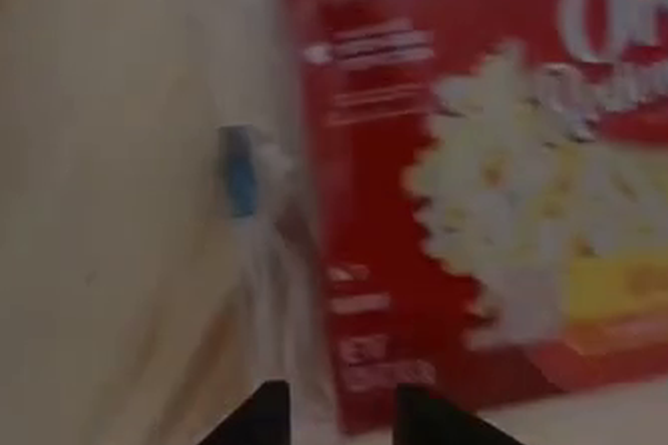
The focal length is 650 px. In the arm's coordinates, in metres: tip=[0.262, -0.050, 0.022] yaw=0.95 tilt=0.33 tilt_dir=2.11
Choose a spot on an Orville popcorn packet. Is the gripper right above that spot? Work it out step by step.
Orville popcorn packet: at (606, 157)
Spot straight below the gripper: (325, 389)
Error right in the picture ≈ 0.056 m
Error up in the picture ≈ 0.046 m
Picture right, in the arm's axes = (cos(yaw), sin(yaw)) = (cos(0.95), sin(0.95)) = (0.582, 0.813)
Picture up, in the arm's axes = (-sin(yaw), cos(yaw)) = (-0.813, 0.582)
Move = error right × picture right + error up × picture up = 0.056 × (0.582, 0.813) + 0.046 × (-0.813, 0.582) = (-0.005, 0.072) m
Target = tip + move = (0.262, -0.050) + (-0.005, 0.072) = (0.257, 0.022) m
Distance to move = √((-0.005)² + 0.072²) = 0.072 m
Lined up (within 0.02 m)? 0.072 ≥ 0.02, so no
